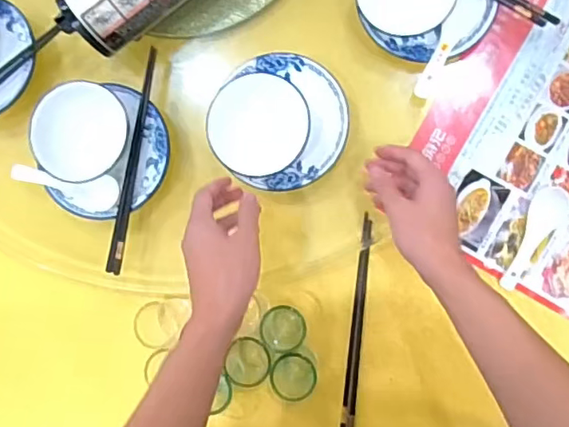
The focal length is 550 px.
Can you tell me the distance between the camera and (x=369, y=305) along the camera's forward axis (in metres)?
0.67

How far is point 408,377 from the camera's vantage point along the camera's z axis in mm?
663

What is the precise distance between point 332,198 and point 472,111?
7.88 inches

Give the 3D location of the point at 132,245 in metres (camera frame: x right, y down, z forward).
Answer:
(-0.191, 0.039, 0.709)

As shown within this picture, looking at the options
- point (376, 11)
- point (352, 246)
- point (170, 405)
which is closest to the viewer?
point (170, 405)

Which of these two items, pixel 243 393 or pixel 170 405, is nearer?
pixel 170 405

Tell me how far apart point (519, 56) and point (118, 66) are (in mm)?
510

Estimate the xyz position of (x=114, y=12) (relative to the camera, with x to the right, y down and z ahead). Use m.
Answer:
(-0.189, -0.224, 0.608)

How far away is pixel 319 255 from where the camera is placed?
67.7 centimetres

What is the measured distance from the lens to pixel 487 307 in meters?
0.47

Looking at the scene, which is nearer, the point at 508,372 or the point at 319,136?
the point at 508,372

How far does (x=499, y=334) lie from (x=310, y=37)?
0.42 meters

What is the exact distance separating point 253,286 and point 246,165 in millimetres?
174

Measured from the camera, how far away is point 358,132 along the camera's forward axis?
2.225 feet

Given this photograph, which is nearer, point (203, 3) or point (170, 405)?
point (170, 405)

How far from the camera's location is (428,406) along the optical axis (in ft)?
2.16

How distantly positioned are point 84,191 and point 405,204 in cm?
38.9

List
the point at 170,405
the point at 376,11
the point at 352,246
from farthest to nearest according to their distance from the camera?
the point at 352,246, the point at 376,11, the point at 170,405

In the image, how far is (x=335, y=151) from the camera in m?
0.63

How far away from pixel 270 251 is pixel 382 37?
28.9cm

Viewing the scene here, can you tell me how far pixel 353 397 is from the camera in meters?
0.67

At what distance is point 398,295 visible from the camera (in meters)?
0.67

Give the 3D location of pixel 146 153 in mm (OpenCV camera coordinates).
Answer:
(-166, -73, 668)
